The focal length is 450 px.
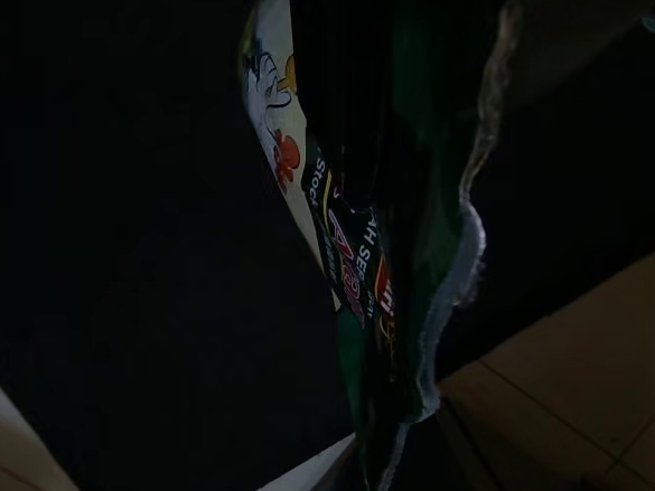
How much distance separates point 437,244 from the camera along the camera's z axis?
0.069 m

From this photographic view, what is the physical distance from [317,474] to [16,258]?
58.5 cm

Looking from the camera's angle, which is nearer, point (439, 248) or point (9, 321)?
point (439, 248)

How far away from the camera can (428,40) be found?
5.7 centimetres

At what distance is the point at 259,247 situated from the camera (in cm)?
66.7

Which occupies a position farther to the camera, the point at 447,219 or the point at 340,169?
the point at 340,169

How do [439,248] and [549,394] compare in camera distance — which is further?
[549,394]

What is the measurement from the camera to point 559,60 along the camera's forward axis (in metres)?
0.084

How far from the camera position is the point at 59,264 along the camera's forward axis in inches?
26.54

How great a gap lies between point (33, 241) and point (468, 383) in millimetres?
711

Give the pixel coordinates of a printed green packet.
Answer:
(355, 275)

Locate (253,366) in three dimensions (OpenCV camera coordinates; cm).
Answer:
(-11.8, 19.3, 70.2)

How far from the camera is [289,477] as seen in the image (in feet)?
2.390

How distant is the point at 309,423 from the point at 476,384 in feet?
0.914

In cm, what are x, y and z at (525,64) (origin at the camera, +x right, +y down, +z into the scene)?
(3.1, -2.8, 7.0)

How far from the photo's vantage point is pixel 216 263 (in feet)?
2.229

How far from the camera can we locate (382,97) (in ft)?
0.233
